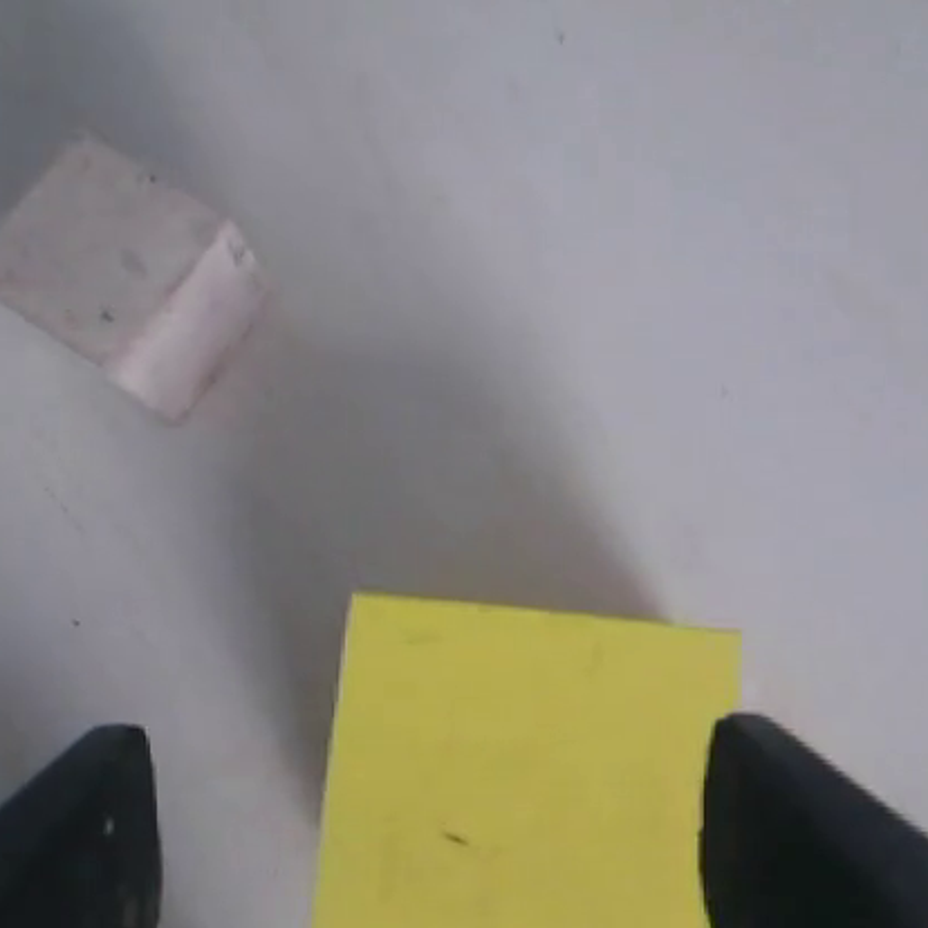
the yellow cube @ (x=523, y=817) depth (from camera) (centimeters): 16.7
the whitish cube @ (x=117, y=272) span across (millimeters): 53
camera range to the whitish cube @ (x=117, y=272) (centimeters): 22.3
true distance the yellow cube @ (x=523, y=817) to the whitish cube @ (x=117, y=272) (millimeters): 133
